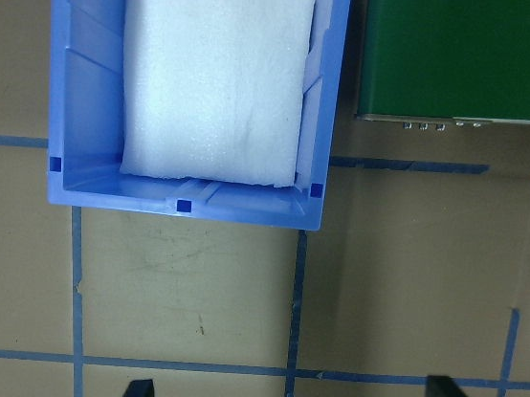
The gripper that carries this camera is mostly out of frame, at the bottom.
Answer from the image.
Across and up/down, how far is the white foam from where the TCP is pointing? Use cm. Return JSON. Count right and up as positive.
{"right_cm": -4.9, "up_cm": 17.8}
Along the approach direction, how far must the gripper still advance to reach the white foam? Use cm. Return JSON.
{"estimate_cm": 26.4}
